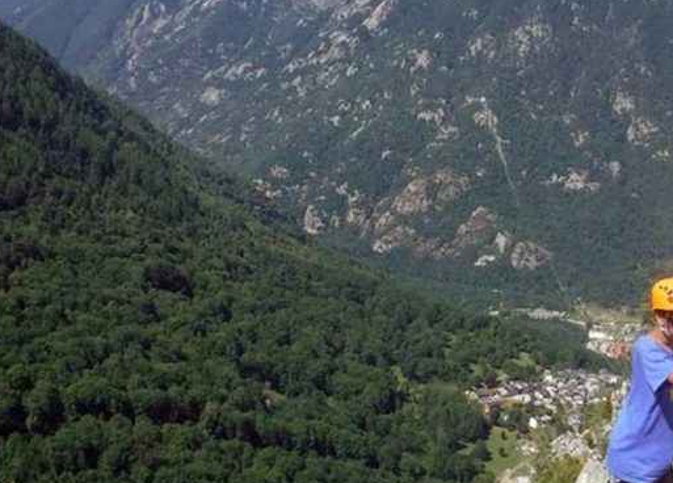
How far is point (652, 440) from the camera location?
30.9ft

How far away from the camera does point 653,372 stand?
30.0 ft

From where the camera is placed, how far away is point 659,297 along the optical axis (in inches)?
359

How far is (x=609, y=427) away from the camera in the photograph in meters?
22.0

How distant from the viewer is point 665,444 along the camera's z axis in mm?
9372

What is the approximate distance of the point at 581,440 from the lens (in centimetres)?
2733
